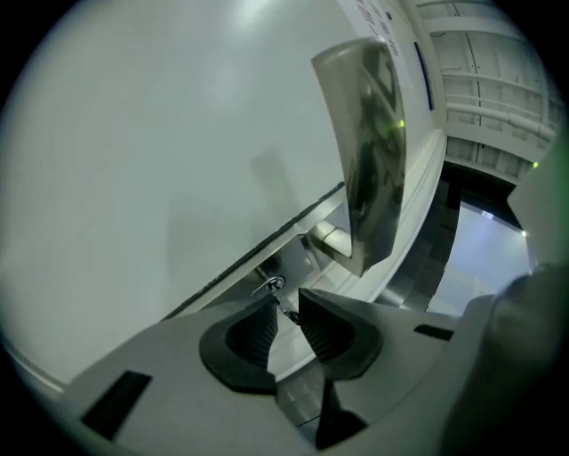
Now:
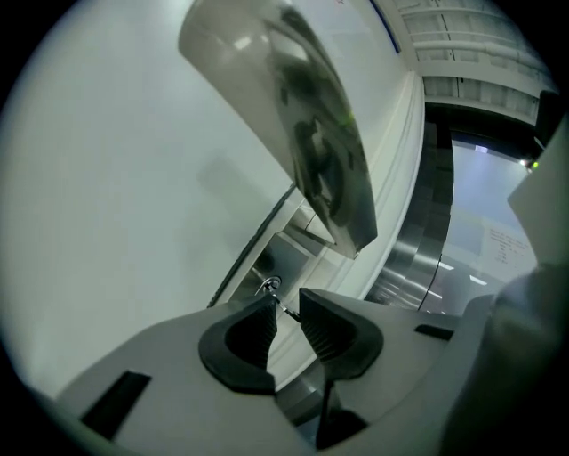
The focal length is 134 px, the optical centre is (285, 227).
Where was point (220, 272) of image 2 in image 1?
[232, 255]
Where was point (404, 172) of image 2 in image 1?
[410, 219]
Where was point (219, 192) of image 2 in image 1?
[263, 181]
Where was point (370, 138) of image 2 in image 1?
hidden
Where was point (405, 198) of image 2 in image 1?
[407, 243]
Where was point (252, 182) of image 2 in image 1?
[292, 183]
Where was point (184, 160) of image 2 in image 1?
[246, 140]
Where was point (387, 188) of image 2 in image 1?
hidden
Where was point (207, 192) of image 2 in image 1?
[254, 176]
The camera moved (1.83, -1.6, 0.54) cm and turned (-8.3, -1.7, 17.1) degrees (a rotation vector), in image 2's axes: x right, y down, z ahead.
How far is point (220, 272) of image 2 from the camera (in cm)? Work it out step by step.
Match in image 1: (232, 255)
Lens distortion: too large to triangulate
Depth by eye: about 9.2 cm
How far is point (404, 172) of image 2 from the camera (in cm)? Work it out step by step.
Match in image 1: (410, 219)
Lens distortion: too large to triangulate
Depth by eye: about 17.9 cm
